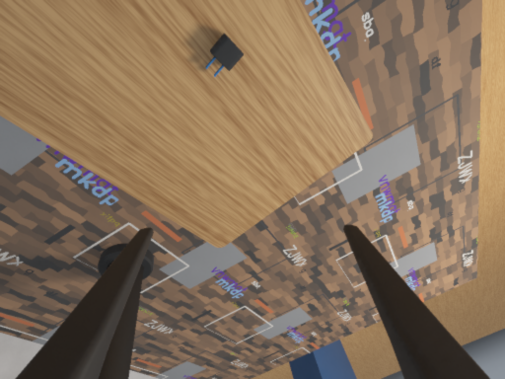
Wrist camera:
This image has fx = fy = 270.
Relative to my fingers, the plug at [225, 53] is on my left.
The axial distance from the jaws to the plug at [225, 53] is 0.234 metres.
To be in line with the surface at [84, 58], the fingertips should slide 0.176 metres to the left.
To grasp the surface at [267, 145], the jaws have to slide right.
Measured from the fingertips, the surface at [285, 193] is 0.341 metres away.
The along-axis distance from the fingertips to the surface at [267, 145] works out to 0.273 metres.
